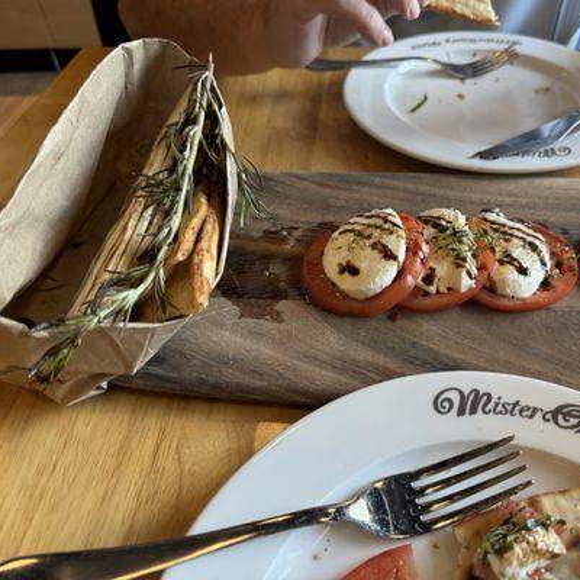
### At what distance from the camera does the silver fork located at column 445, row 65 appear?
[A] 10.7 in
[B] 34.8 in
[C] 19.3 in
B

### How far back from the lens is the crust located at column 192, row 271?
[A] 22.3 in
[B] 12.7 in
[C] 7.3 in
A

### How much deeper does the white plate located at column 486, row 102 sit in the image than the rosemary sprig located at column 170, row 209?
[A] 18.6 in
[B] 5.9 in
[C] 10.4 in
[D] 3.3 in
C

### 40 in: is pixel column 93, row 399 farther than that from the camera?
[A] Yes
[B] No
B

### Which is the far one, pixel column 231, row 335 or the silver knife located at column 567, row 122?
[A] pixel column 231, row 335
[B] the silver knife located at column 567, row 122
B

